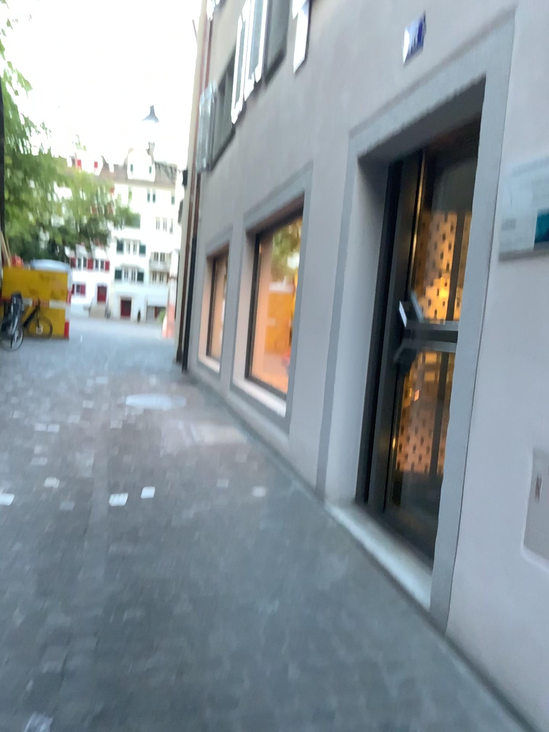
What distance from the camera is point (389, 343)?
138 inches

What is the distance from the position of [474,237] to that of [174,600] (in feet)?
6.00

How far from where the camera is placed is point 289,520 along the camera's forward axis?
3.46 metres

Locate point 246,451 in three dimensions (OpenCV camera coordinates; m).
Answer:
(-0.22, 0.76, 4.98)

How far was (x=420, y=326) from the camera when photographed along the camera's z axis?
346cm

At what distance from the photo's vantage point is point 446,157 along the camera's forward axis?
3.38m

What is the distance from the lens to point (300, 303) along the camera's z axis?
4359 mm

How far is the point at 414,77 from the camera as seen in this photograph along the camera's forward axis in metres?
2.89

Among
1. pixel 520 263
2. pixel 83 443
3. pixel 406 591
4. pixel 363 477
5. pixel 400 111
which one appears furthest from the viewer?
pixel 83 443

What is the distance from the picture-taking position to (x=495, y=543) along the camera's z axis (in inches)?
79.2

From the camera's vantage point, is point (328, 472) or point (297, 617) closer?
point (297, 617)

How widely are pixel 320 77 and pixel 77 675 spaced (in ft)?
12.9

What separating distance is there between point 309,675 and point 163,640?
1.78ft

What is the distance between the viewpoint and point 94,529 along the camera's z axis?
3188 millimetres

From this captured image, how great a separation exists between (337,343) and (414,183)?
104 centimetres

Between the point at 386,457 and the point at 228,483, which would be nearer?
the point at 386,457

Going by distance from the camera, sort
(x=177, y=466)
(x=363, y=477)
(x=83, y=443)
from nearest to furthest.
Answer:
(x=363, y=477)
(x=177, y=466)
(x=83, y=443)

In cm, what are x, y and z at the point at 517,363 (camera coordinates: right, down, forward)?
(79, 2, 198)

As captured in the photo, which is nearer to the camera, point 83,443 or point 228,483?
point 228,483

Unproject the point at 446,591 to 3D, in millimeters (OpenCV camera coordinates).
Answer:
(641, 868, 2275)

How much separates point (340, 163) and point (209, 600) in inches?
104

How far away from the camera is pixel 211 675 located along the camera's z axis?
202cm

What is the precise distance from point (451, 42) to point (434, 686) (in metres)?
2.45
